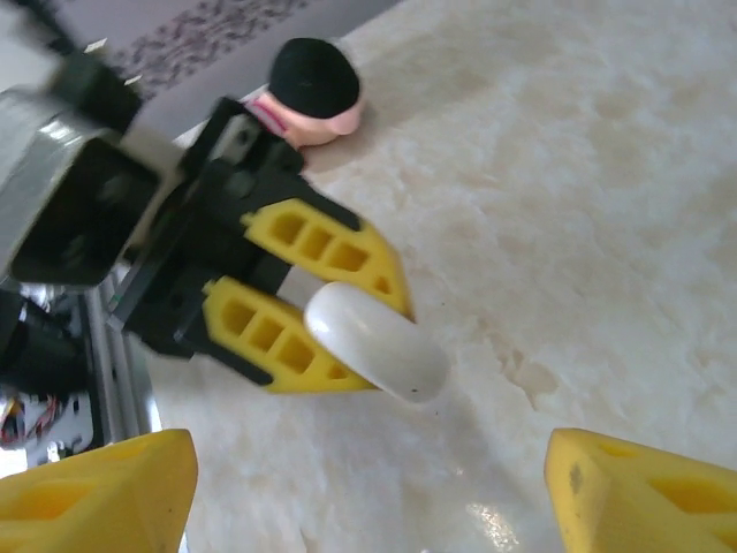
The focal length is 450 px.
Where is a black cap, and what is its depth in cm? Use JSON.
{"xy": [313, 80], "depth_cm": 44.2}
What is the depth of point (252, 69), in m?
0.64
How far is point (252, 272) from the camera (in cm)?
19.1
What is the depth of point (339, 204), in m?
0.15
